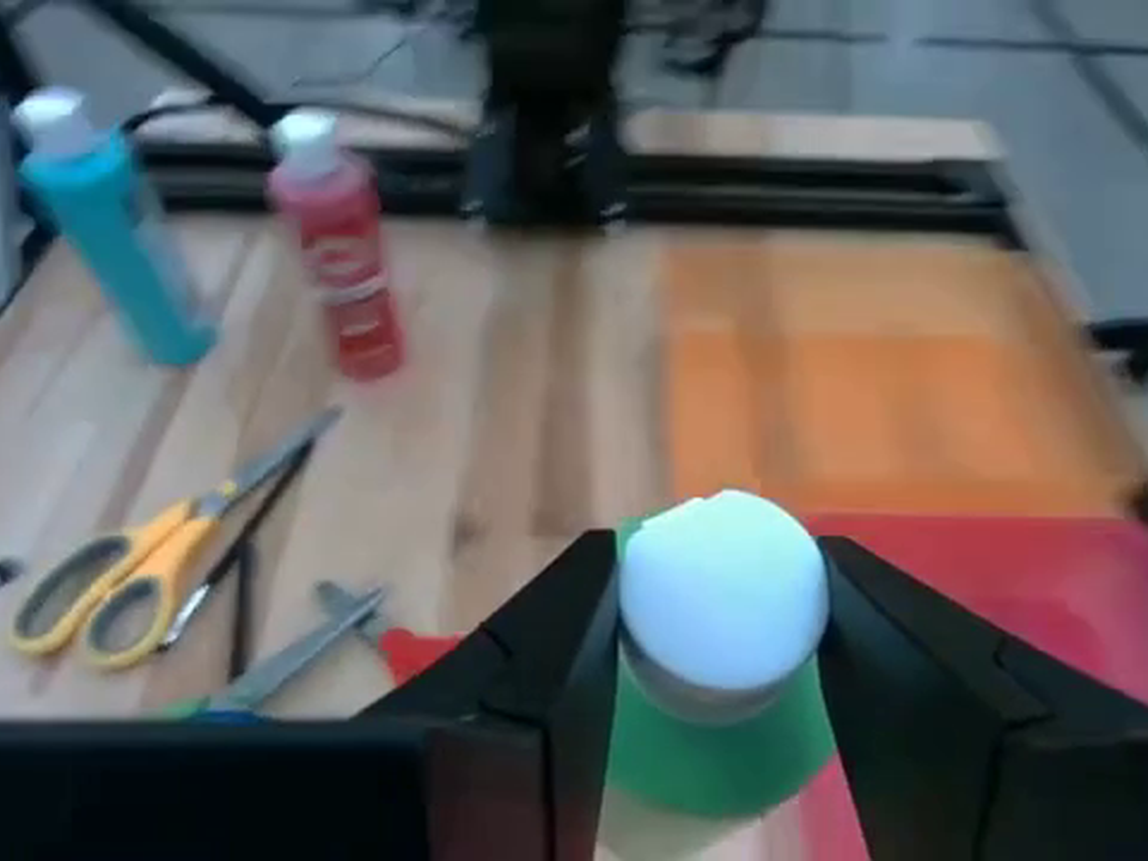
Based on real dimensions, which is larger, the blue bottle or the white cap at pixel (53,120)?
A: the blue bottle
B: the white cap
A: the blue bottle
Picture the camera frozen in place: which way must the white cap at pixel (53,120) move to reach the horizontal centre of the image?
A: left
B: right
B: right
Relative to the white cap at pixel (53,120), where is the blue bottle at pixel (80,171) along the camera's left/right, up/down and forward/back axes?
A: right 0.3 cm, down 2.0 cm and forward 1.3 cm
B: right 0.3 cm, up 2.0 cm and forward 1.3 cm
A: right 0.3 cm, down 2.0 cm and forward 1.3 cm
